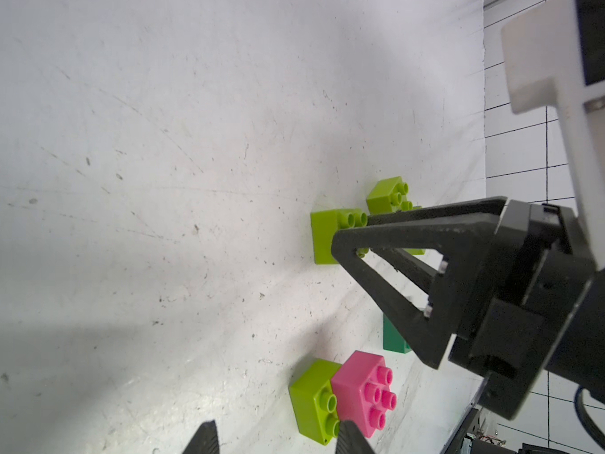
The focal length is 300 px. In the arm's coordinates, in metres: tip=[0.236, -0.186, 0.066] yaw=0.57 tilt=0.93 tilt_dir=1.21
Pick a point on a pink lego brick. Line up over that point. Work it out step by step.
Pink lego brick: pixel (360, 382)
Going straight down, the gripper lands at: (181, 391)
Gap right in the image ≈ 0.086 m
Gap up in the image ≈ -0.009 m (measured parallel to the ground, though from here the point appears above the landing spot)
Image right, in the arm's axes = (cos(yaw), sin(yaw)) = (cos(0.57), sin(0.57)) = (0.842, 0.540)
Image up, in the arm's axes = (-sin(yaw), cos(yaw)) = (-0.540, 0.842)
Move = gap right · image right + gap up · image up = 0.086 · (0.842, 0.540) + (-0.009) · (-0.540, 0.842) = (0.077, 0.039) m
Goal = tip + move = (0.236, -0.186) + (0.077, 0.039) = (0.313, -0.147) m
Length of the move = √(0.077² + 0.039²) = 0.086 m
Already lined up (within 0.02 m)? 0.086 ≥ 0.02, so no
